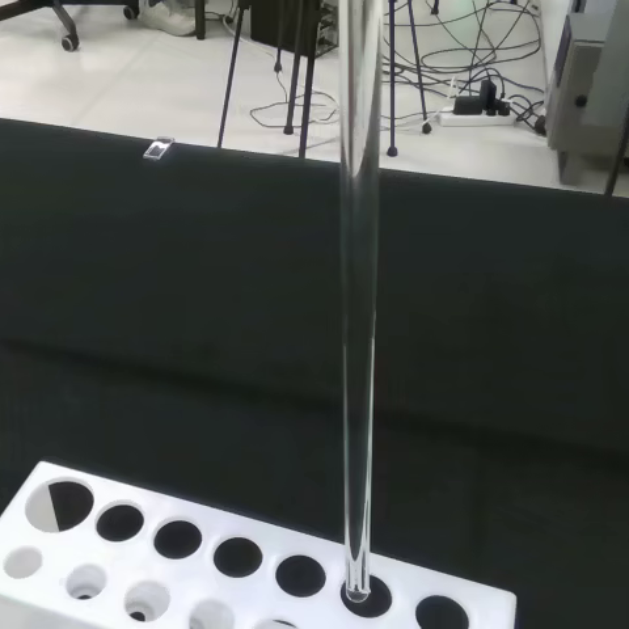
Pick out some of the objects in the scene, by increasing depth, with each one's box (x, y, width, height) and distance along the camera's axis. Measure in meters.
1. small silver metal clip: [143, 136, 31, 25]; 0.843 m
2. white power strip: [438, 106, 78, 21]; 2.533 m

